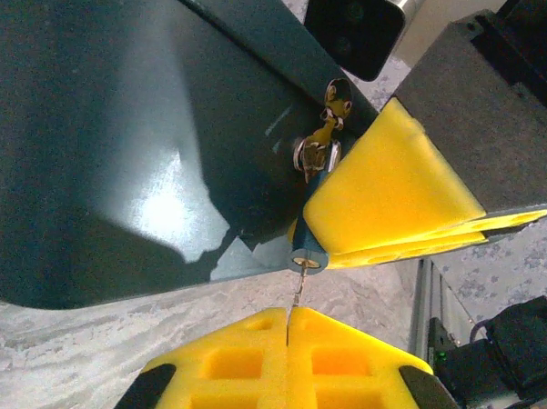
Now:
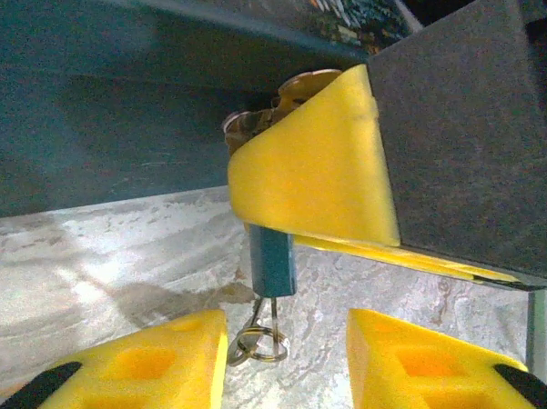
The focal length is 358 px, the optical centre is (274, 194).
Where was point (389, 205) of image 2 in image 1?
moved
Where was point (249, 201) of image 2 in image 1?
moved
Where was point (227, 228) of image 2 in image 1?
[168, 329]
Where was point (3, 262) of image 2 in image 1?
[22, 370]
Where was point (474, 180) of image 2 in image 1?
moved
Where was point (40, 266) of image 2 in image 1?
[45, 370]
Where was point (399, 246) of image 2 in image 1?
moved
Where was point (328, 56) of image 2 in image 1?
moved
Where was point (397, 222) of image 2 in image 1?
moved
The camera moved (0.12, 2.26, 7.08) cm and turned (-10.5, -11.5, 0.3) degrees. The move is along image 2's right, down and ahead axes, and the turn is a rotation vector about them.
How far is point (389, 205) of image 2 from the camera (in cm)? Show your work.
Same point in image 1: it moved, so can't triangulate
Depth by eye ~ 5.1 cm
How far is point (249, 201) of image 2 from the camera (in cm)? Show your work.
Same point in image 1: it moved, so can't triangulate
Depth by eye ~ 7.4 cm
